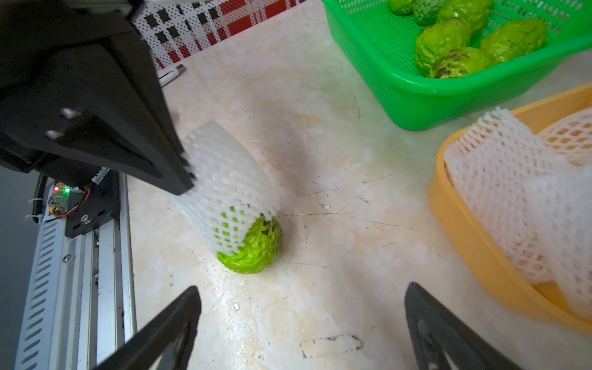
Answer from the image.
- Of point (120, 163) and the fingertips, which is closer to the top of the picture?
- Point (120, 163).
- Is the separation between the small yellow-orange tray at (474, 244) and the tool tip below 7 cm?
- No.
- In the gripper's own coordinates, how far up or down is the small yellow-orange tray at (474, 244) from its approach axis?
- Down 3.5 cm.
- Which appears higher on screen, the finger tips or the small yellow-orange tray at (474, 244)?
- The small yellow-orange tray at (474, 244).
